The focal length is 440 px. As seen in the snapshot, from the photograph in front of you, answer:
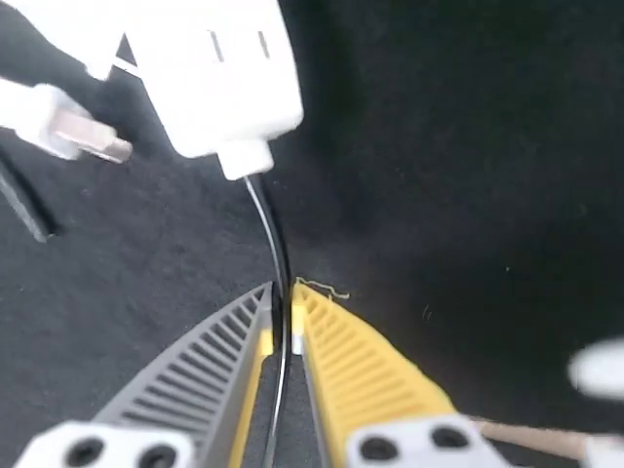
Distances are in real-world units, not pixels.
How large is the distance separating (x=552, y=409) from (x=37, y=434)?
0.19 meters

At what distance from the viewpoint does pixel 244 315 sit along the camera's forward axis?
0.11 m

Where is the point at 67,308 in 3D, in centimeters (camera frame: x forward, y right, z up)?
(15.3, -8.0, -2.8)

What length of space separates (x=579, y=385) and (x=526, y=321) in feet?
0.11

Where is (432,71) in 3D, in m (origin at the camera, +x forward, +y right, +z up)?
(0.122, 0.036, 0.043)

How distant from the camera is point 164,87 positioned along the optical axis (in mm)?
96

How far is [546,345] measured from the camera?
14.7 centimetres

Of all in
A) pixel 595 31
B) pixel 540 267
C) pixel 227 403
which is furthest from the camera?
pixel 540 267

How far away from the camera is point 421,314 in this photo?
0.15 meters

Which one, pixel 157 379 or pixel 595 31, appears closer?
pixel 157 379

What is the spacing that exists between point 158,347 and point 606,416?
0.519ft

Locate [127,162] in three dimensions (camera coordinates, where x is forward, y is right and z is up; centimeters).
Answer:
(13.5, -5.3, 2.0)

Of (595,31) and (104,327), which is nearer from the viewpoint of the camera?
(595,31)

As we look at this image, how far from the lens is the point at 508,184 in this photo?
131 millimetres

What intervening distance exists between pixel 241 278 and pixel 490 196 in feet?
0.27

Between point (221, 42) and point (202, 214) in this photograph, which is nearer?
point (221, 42)

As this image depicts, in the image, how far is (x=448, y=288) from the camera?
143mm

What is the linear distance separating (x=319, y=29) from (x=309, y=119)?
0.02 metres

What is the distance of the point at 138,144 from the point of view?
5.25 inches

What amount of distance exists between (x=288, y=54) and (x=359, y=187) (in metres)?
0.05

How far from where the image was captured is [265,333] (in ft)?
0.37

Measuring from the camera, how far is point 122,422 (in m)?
0.08

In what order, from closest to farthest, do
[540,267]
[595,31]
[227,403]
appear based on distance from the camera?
1. [227,403]
2. [595,31]
3. [540,267]
